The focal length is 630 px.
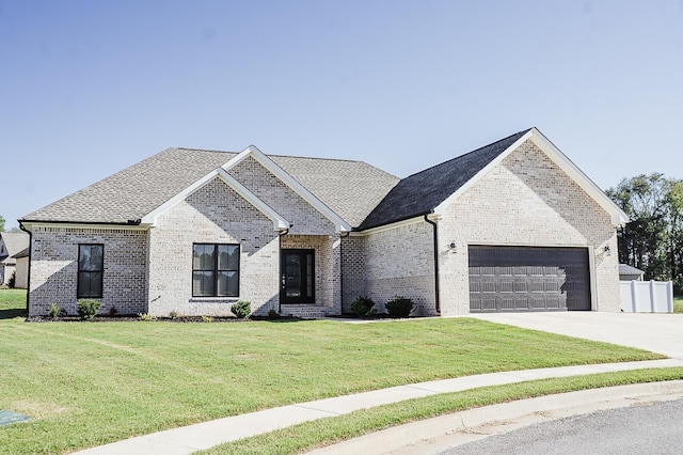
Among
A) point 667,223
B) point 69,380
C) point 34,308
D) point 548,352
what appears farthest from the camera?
point 667,223

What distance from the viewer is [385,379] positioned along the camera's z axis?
10.4 metres

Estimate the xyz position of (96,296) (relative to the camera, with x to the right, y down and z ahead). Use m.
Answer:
(-8.39, 2.36, 21.64)

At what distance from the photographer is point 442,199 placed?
71.0ft

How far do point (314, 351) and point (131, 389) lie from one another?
15.0 feet

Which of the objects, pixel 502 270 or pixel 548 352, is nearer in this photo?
pixel 548 352

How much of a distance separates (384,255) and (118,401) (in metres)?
16.8

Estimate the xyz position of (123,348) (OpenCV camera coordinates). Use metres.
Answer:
(-4.54, 2.52, 13.14)

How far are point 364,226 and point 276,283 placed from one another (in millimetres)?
5149

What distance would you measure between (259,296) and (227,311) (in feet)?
4.00

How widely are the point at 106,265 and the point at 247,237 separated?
492cm

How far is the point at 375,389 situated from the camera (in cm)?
982

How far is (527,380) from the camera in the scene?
10.5m

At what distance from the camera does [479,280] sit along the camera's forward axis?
2180cm

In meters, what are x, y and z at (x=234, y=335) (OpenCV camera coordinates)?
(-2.65, 2.67, 15.58)

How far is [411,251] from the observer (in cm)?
2269

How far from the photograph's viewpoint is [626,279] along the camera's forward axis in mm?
46688

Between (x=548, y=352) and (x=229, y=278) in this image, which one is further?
(x=229, y=278)

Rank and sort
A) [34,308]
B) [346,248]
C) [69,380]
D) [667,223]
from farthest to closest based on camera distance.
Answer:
[667,223], [346,248], [34,308], [69,380]

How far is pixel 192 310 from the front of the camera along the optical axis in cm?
2089

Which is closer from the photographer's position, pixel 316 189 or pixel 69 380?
pixel 69 380

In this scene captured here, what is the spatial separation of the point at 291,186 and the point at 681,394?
16.4 meters

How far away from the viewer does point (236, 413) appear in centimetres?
806
